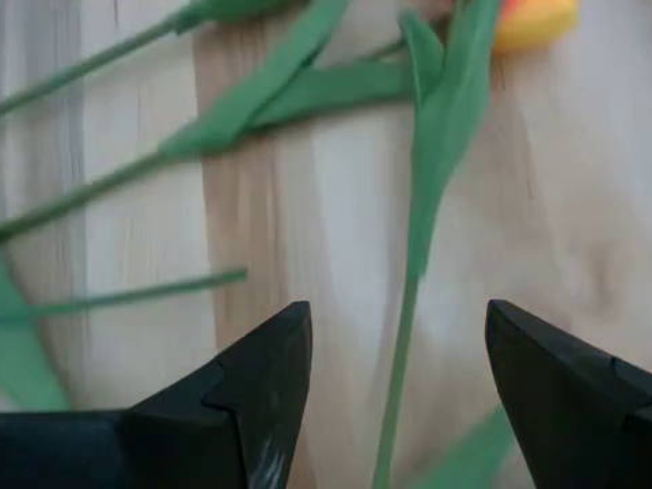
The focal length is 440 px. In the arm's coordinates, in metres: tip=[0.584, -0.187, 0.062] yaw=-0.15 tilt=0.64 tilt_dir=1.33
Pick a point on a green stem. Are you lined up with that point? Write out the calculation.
Green stem: pixel (410, 291)
Where the gripper would land if lowered vertically: (380, 336)
Error right in the image: about 0.011 m
Error up in the image: about 0.016 m
Image right, in the arm's axes = (cos(yaw), sin(yaw)) = (cos(-0.15), sin(-0.15)) = (0.989, -0.149)
Image up, in the arm's axes = (-sin(yaw), cos(yaw)) = (0.149, 0.989)
Move = error right * image right + error up * image up = 0.011 * (0.989, -0.149) + 0.016 * (0.149, 0.989) = (0.013, 0.014) m
Goal = tip + move = (0.584, -0.187) + (0.013, 0.014) = (0.597, -0.173) m
Length of the move = sqrt(0.013^2 + 0.014^2) = 0.019 m
Lined up (within 0.02 m)? 0.019 < 0.02, so yes
